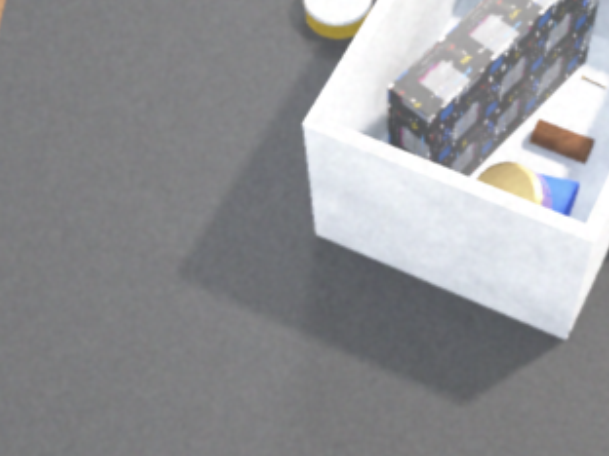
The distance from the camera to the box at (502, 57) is 1.31 meters.
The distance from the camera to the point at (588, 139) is 1.44 meters.
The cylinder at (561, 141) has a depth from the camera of 1.44 meters.
